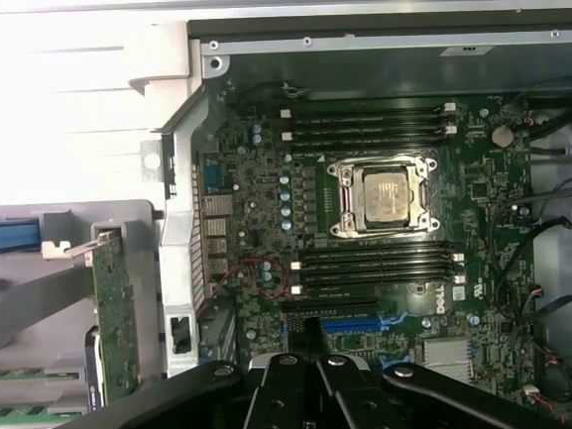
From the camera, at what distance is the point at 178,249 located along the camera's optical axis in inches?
8.18

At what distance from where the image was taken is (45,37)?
14.42 inches

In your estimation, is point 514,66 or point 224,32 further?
point 514,66

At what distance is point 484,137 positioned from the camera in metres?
0.362

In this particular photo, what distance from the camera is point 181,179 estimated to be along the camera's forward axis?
22.2 centimetres

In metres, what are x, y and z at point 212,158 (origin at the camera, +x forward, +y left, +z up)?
(0.352, 0.066, 0.051)

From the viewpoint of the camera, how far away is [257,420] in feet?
0.256

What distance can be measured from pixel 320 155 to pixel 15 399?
0.370 meters

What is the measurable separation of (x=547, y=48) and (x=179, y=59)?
209 mm

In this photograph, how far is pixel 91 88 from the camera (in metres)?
0.369

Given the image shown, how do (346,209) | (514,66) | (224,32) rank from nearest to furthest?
(224,32) < (514,66) < (346,209)

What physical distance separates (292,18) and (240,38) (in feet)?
0.098

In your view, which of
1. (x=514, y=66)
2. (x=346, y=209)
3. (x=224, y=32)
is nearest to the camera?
(x=224, y=32)

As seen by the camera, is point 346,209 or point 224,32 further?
point 346,209

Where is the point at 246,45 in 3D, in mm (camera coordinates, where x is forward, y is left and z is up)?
(207, 21, 91)

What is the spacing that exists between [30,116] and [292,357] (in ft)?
1.250

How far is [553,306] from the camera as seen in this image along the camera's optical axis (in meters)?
0.348

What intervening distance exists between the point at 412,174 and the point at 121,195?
275mm

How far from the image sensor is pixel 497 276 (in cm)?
36.6

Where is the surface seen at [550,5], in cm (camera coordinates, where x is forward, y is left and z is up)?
(37.8, -26.1, 20.6)

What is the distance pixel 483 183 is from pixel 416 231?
78 millimetres

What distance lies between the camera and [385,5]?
373mm

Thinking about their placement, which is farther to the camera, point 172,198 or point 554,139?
point 554,139
